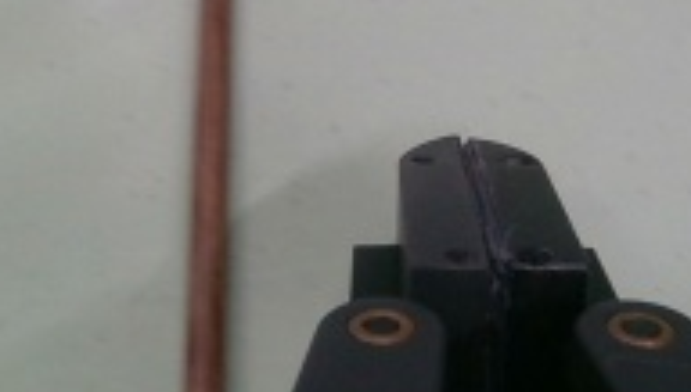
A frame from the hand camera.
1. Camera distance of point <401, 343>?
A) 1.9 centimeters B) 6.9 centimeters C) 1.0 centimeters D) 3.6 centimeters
B) 6.9 centimeters
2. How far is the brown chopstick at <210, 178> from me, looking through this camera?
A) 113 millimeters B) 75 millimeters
A) 113 millimeters
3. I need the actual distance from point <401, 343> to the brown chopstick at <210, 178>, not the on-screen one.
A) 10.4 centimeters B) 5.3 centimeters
B) 5.3 centimeters
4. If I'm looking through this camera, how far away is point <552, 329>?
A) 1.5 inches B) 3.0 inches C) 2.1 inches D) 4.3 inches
B) 3.0 inches
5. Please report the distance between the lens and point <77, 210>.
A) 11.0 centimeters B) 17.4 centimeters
A) 11.0 centimeters
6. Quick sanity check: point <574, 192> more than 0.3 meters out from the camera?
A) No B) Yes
A) No
